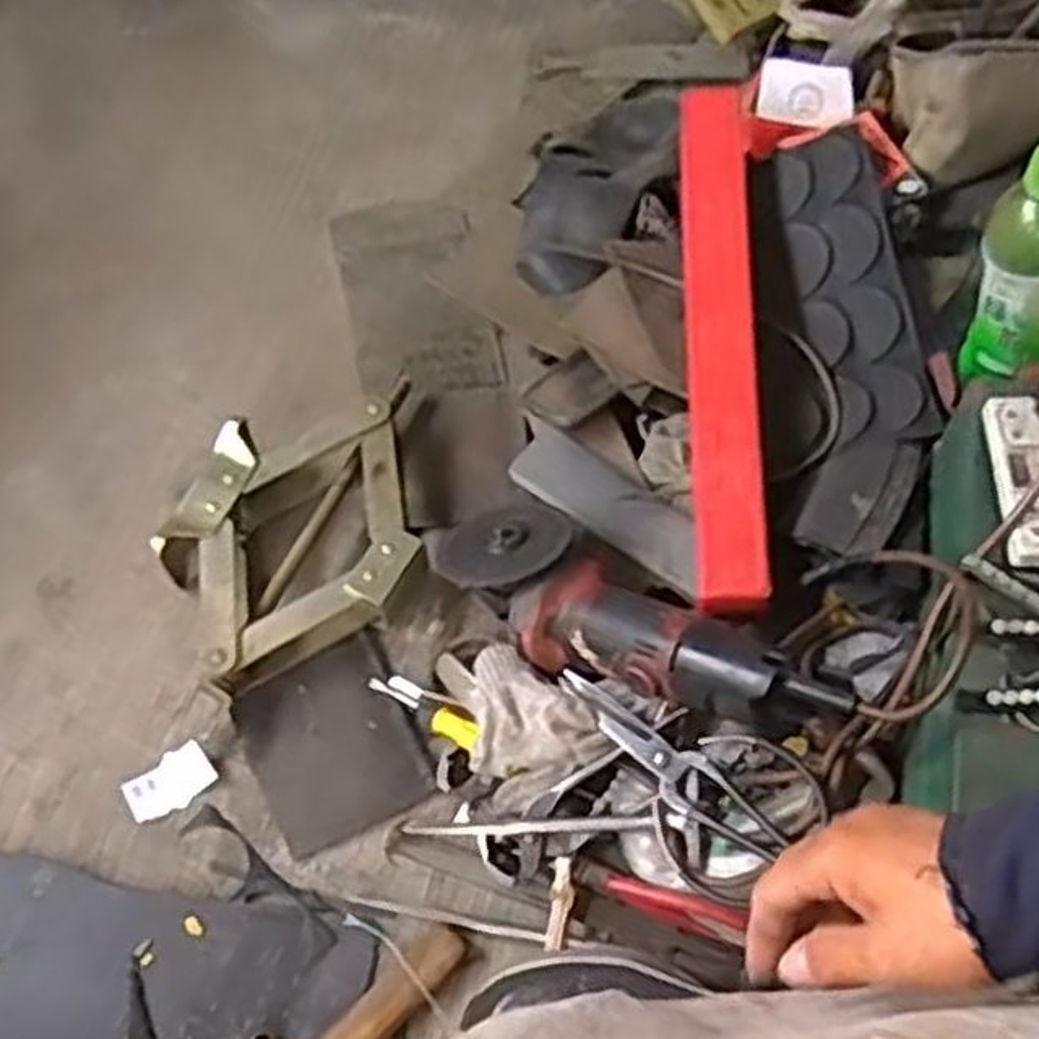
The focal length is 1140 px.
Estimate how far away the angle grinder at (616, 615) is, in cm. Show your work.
Opposite edges: (482, 513), (819, 717)
Real size parallel to the image plane ≈ 26.1 cm
Size in pixels = sqrt((819 - 482)^2 + (717 - 513)^2) = 394 px
Distance from the camera = focal length * real size / size in pixels = 1140 * 26.1 / 394 = 75.5 cm
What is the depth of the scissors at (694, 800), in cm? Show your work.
Opposite edges: (566, 691), (819, 785)
Real size parallel to the image plane ≈ 17.2 cm
Size in pixels = sqrt((819 - 566)^2 + (785 - 691)^2) = 270 px
Distance from the camera = focal length * real size / size in pixels = 1140 * 17.2 / 270 = 72.6 cm
